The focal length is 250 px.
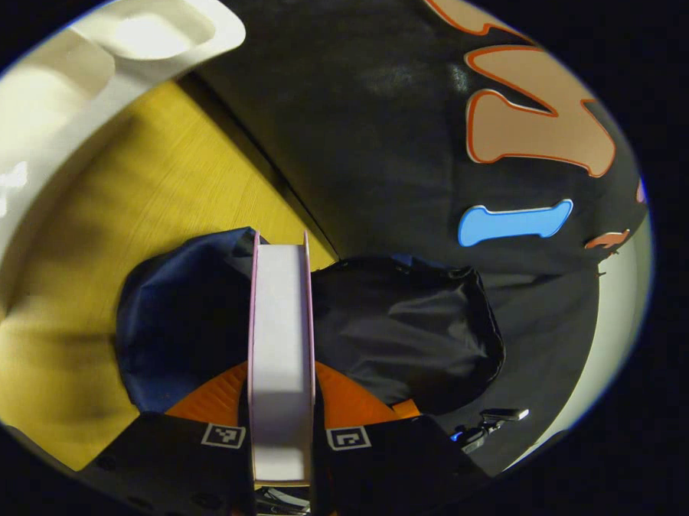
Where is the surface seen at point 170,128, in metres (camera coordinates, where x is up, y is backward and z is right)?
(0.183, -0.196, -0.197)

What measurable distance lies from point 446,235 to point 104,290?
586 mm

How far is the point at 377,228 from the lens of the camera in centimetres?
50.0

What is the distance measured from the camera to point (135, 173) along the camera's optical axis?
6.60 inches

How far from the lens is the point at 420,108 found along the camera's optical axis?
210 mm

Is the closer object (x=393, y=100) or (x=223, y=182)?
(x=393, y=100)

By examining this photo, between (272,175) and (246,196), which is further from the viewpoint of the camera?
(272,175)

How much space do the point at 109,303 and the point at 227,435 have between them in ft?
0.686

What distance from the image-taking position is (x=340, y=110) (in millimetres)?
228

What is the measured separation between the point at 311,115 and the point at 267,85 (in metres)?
0.066

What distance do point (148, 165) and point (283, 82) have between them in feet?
0.597

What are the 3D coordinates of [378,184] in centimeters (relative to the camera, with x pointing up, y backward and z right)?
(12.9, -36.6, 5.8)

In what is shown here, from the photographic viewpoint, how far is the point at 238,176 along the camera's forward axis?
0.324m

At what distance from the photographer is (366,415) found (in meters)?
0.079

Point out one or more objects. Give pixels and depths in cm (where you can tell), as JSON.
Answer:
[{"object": "schoolbag", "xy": [403, 329], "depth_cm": 23.1}, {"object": "white plastic bookshelf", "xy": [50, 107]}, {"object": "book", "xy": [280, 336], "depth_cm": 10.9}, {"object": "table", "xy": [142, 199], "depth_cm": 17.9}]

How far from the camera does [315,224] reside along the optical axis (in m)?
0.579

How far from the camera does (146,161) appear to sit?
0.177 meters

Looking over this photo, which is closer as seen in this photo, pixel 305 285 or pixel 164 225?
pixel 305 285
